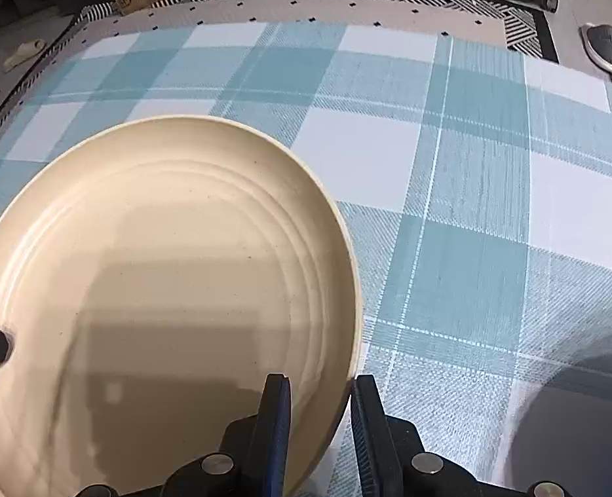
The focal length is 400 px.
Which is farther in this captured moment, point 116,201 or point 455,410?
point 455,410

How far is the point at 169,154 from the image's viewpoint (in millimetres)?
149

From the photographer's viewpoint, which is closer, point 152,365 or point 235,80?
point 152,365

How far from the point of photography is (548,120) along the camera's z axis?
10.11 inches

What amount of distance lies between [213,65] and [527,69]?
278mm

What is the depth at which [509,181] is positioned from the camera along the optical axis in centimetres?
23.6

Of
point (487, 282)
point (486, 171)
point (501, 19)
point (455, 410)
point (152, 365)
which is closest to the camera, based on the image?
point (152, 365)

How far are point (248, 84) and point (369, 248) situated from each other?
0.595ft

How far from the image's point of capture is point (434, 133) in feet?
0.853

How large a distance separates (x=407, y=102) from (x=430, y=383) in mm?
199

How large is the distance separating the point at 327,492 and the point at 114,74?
1.374 ft

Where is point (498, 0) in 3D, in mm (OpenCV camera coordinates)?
(714, -971, 1187)

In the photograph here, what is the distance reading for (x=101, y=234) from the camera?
0.485ft

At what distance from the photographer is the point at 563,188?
0.229 m

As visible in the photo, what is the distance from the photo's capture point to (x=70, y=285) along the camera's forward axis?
0.143m

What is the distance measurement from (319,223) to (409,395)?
10.6cm

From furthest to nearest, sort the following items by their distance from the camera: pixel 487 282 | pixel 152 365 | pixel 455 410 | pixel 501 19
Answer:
pixel 501 19 → pixel 487 282 → pixel 455 410 → pixel 152 365

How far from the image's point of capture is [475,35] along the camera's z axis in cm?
107.9

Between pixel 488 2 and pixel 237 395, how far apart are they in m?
1.603

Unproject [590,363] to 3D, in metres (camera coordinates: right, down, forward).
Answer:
(0.159, 0.061, 0.176)

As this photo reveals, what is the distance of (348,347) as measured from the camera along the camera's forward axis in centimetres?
11.7

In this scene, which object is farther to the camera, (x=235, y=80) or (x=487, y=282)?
(x=235, y=80)

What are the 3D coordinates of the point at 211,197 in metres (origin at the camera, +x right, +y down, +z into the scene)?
(-0.035, -0.020, 0.148)
